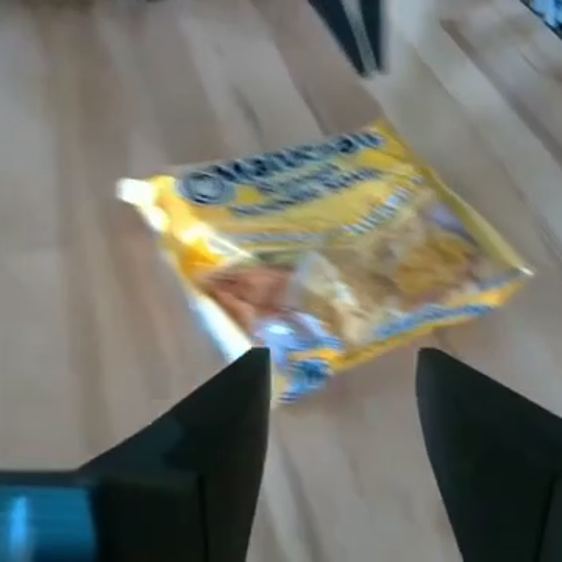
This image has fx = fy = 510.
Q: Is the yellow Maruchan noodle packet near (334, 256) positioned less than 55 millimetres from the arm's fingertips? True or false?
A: false
